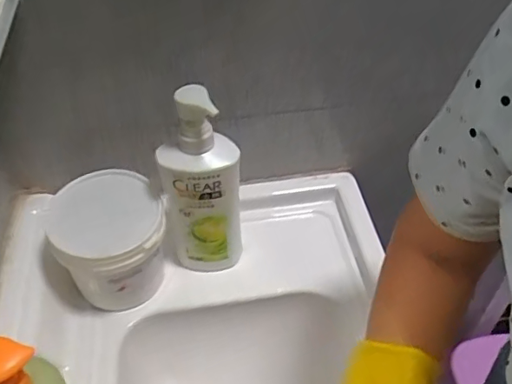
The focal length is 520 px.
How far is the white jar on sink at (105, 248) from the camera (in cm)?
60.9
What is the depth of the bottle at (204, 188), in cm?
57.8
